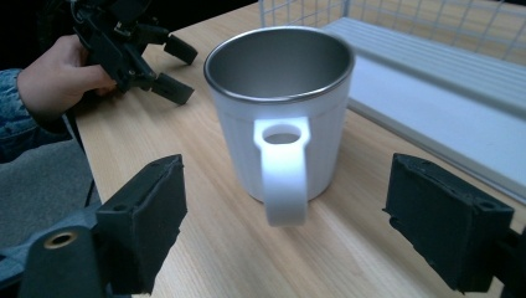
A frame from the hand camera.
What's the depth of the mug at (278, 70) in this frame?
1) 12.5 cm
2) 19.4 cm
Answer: 2
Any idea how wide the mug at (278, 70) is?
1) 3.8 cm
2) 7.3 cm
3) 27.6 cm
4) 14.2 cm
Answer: 2
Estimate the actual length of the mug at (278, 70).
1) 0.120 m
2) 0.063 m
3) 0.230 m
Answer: 1
